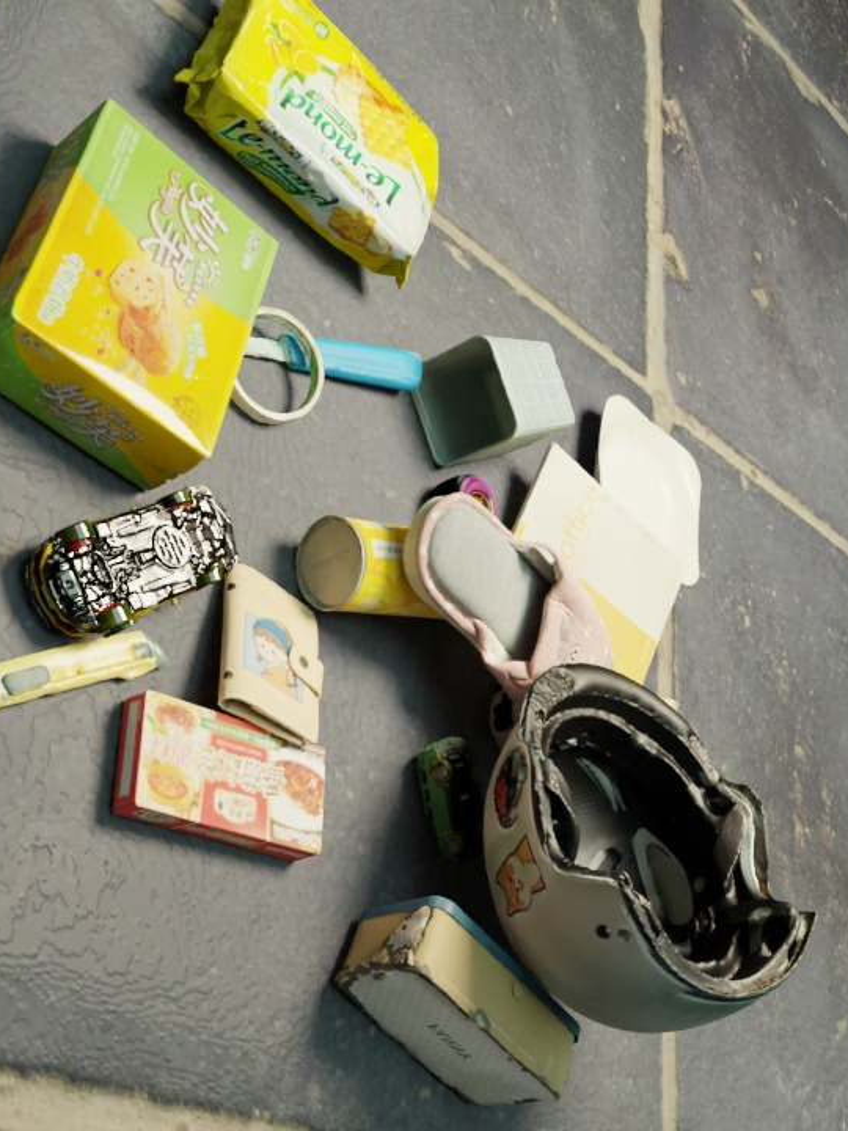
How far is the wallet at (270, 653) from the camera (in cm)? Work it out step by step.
Opposite edges: (236, 565), (316, 743)
True span ≈ 13.2 cm
Span in pixels = √((316 - 236)² + (743 - 565)²) = 195 px
Focal length ≈ 1440 px
Depth = focal length × true span / span in pixels = 1440 × 13.2 / 195 = 97.5 cm
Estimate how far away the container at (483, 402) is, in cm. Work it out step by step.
Opposite edges: (418, 419), (560, 371)
True span ≈ 12.7 cm
Span in pixels = √((560 - 418)² + (419 - 371)²) = 150 px
Depth = focal length × true span / span in pixels = 1440 × 12.7 / 150 = 121.9 cm
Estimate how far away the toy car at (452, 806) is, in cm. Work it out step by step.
Opposite edges: (434, 741), (468, 857)
True span ≈ 9.0 cm
Span in pixels = √((468 - 434)² + (857 - 741)²) = 121 px
Depth = focal length × true span / span in pixels = 1440 × 9.0 / 121 = 107.1 cm
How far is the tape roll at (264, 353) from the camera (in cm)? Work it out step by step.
Opposite edges: (294, 316), (260, 424)
True span ≈ 8.4 cm
Span in pixels = √((294 - 260)² + (424 - 316)²) = 113 px
Depth = focal length × true span / span in pixels = 1440 × 8.4 / 113 = 107.0 cm
